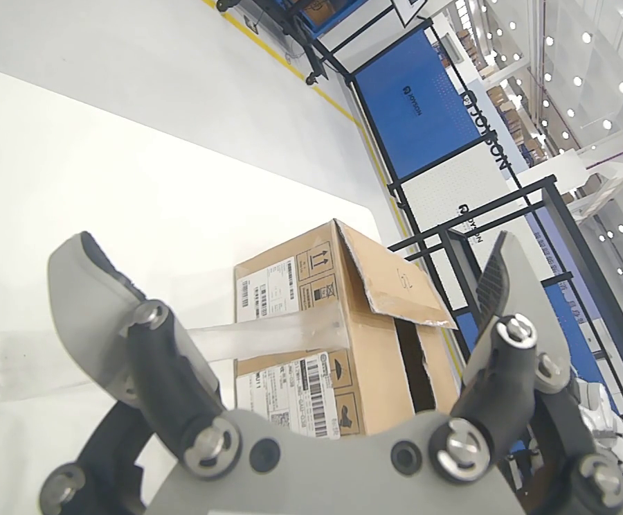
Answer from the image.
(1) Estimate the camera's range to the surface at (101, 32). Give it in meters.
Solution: 1.24
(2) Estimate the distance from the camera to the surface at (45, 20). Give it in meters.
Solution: 1.07
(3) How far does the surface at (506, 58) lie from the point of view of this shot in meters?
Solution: 4.57
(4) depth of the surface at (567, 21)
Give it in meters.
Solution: 3.81
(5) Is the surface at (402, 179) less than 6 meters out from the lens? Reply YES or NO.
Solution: YES
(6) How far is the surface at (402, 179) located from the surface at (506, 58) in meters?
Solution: 3.32
